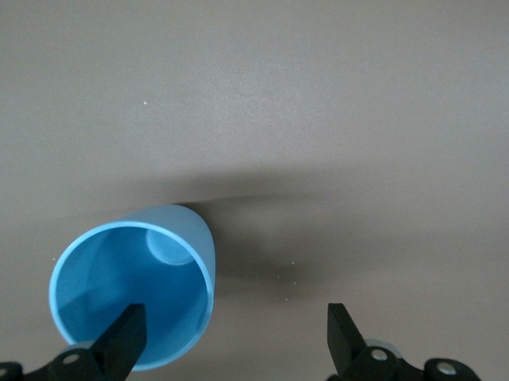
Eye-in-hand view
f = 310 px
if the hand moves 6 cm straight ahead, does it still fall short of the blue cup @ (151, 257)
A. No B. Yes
B
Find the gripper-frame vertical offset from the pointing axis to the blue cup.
Up 0.2 cm.
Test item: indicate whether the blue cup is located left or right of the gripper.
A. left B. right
A
